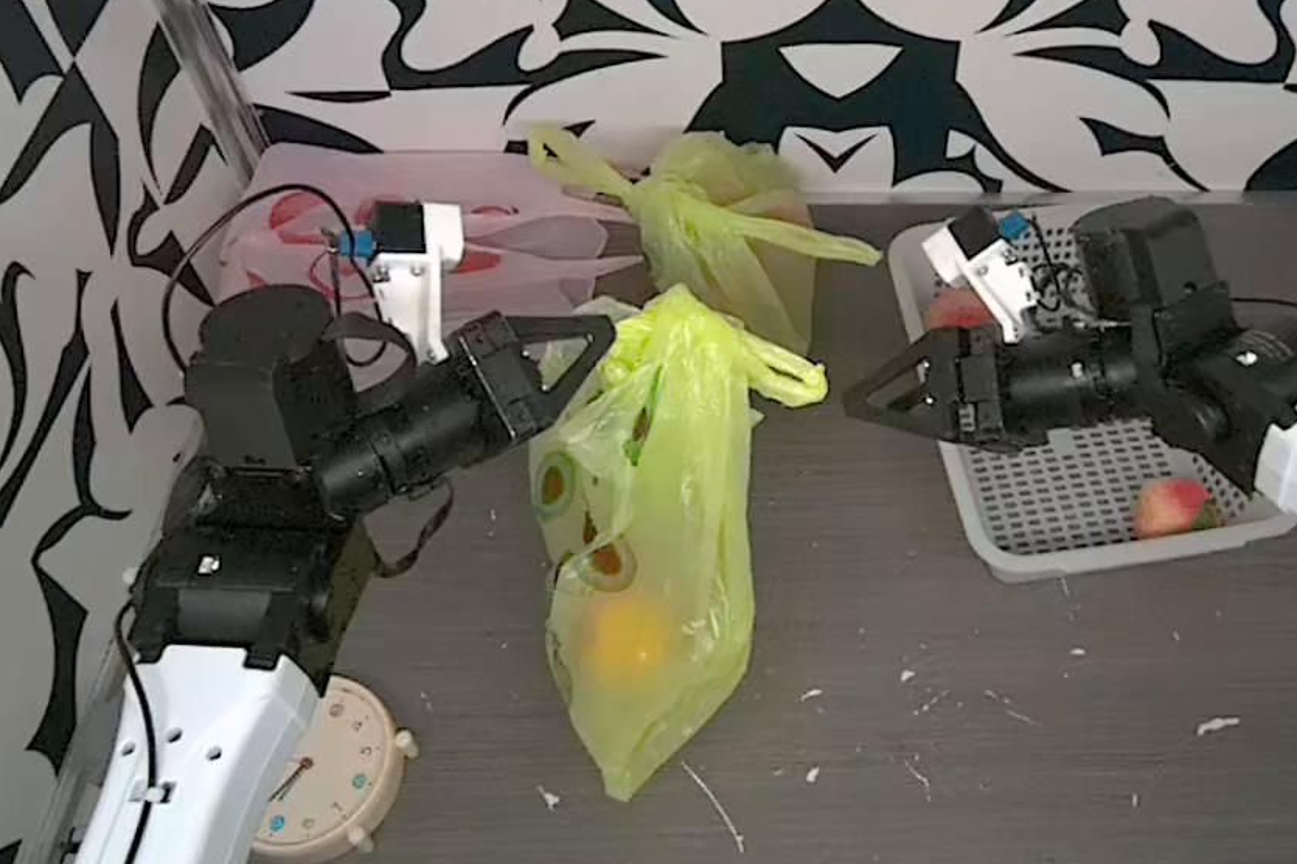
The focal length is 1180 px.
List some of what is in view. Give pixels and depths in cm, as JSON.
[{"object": "peach back basket", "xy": [1165, 507], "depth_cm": 93.0}, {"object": "beige alarm clock", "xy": [348, 762], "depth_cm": 84.0}]
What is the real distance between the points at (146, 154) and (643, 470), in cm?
64.7
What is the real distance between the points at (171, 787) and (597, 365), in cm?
29.5
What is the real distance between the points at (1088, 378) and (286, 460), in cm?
41.6
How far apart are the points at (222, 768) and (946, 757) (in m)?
0.56
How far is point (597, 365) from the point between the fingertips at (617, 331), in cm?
2.5
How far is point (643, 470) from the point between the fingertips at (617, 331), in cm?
8.2
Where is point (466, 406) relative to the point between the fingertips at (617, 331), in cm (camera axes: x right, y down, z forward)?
-6.6, 3.7, -7.7
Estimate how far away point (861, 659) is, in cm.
92.1
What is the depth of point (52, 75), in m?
0.92
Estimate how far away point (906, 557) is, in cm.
97.3
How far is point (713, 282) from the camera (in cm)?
102.6
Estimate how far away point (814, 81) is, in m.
1.17
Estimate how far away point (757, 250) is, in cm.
101.0
